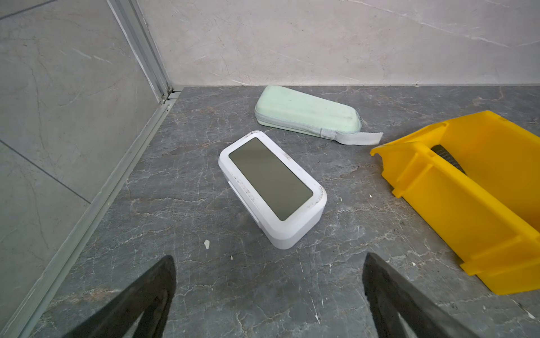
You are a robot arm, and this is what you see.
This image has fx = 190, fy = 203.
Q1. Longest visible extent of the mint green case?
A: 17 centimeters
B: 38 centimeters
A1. A

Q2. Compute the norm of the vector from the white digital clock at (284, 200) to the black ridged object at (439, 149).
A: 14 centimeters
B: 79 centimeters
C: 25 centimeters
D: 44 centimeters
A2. C

